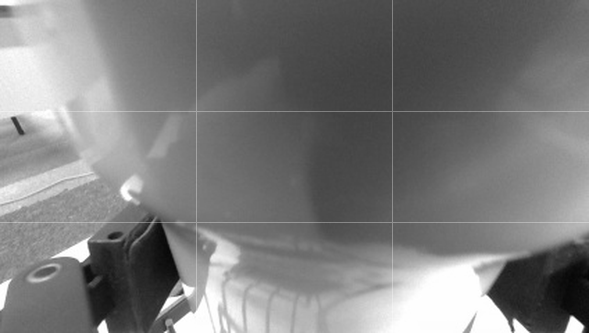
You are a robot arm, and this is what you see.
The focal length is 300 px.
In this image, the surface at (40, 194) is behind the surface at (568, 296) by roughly 1.195 m.
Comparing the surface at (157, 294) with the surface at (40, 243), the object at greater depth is the surface at (40, 243).
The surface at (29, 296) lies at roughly 0.056 m from the camera.
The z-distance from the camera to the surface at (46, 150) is 1.522 m.
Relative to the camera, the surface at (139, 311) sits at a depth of 0.069 m.
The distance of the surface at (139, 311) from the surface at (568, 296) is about 0.096 m.
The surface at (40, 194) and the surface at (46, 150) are 0.383 m apart.
